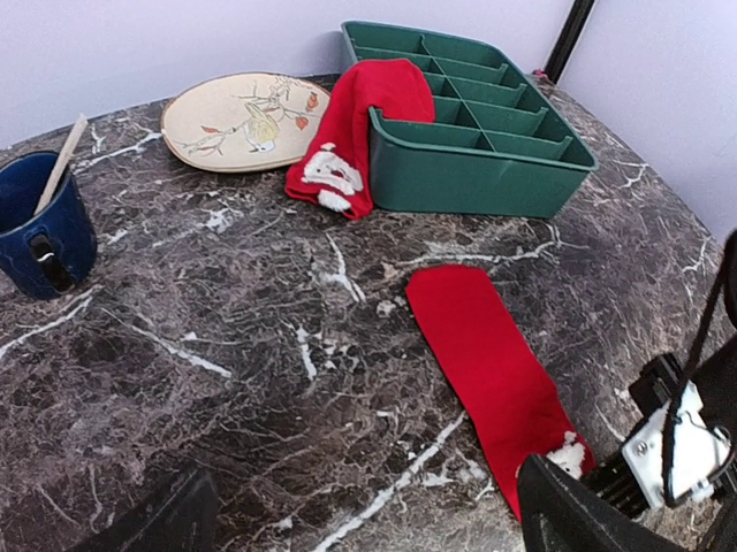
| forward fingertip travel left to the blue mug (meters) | 0.12 |
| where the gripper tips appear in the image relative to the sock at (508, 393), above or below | below |
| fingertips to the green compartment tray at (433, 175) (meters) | 0.27 |
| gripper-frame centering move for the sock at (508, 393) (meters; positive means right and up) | +0.11, -0.10 |
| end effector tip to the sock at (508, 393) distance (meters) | 0.20 |
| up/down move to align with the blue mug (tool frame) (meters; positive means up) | +0.02 |
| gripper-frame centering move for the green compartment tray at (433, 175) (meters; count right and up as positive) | +0.06, +0.03 |
